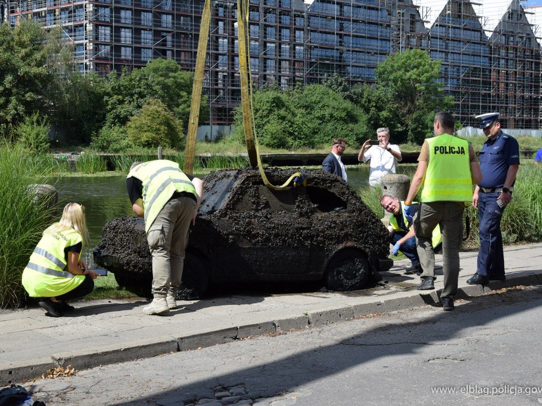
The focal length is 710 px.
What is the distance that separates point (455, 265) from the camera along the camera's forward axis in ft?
26.8

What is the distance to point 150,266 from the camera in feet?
26.8

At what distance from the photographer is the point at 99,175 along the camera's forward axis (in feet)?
146

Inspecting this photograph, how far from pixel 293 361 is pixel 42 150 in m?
8.68

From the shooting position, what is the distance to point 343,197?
941cm

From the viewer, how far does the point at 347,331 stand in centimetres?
735

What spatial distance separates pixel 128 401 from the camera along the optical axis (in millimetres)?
5070

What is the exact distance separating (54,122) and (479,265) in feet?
214

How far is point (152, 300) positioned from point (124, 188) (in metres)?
28.3

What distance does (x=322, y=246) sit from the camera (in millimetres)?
8956

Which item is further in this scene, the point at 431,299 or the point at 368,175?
the point at 368,175

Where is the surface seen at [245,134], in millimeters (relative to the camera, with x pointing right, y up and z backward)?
(-346, 930, -9702)

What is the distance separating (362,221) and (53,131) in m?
66.3

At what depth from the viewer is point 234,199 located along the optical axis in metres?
8.75

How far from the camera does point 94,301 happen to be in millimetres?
8367

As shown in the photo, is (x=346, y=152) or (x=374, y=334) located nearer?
(x=374, y=334)

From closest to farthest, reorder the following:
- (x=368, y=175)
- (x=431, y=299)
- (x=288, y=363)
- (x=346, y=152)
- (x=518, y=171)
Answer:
(x=288, y=363)
(x=431, y=299)
(x=518, y=171)
(x=368, y=175)
(x=346, y=152)

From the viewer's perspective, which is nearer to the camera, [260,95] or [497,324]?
[497,324]

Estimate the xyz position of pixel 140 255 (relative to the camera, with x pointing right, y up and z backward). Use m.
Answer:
(-1.50, -0.60, -8.17)

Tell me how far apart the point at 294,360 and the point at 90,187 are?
32109 mm

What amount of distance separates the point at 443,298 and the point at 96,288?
4321 mm

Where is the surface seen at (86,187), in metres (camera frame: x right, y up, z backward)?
(-9.56, 0.83, -36.81)

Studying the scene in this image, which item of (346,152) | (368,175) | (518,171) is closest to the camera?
(518,171)
